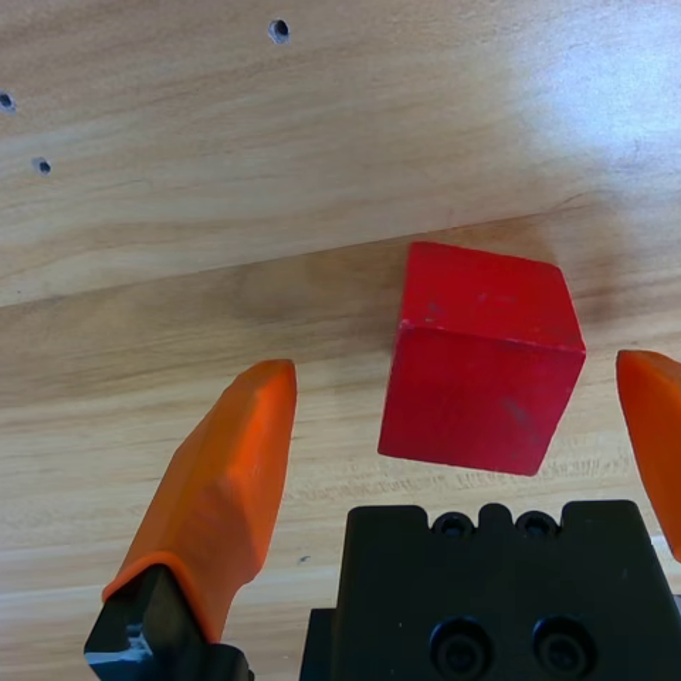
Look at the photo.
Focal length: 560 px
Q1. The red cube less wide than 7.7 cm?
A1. yes

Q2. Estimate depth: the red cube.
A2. Roughly 11.9 cm.

